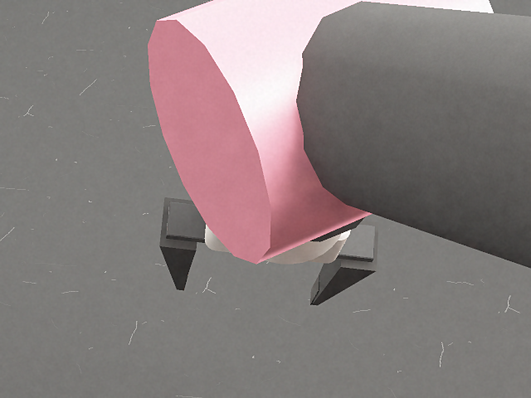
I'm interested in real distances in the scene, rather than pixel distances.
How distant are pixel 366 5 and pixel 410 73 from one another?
83 millimetres

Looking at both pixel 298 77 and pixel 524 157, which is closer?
pixel 524 157

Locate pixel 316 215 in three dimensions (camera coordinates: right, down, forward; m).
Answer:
(0.020, 0.006, 0.565)

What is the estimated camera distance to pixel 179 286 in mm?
833

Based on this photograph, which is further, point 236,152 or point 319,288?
point 319,288

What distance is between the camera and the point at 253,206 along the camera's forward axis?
563 millimetres

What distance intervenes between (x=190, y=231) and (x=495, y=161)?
0.337 m

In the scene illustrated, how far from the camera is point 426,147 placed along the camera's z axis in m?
0.465

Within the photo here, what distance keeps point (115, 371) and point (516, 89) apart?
0.612 meters

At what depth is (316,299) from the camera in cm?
83.6

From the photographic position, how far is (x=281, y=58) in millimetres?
546

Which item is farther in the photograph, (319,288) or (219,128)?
(319,288)

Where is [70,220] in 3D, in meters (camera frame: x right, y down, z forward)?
(-0.158, 0.018, 1.140)

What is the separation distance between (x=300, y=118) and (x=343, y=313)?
49.0 cm

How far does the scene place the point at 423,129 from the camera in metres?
0.465

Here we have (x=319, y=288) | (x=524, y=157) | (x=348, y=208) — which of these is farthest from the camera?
(x=319, y=288)

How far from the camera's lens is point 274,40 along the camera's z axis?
550mm

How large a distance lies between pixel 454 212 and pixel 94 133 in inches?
31.70

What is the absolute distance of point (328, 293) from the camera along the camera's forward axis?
82.0 cm

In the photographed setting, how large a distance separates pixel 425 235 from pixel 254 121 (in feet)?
1.841

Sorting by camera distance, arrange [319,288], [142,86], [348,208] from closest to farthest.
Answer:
[348,208]
[319,288]
[142,86]

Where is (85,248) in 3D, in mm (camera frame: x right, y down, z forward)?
(-141, 39, 1109)

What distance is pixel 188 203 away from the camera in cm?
76.1
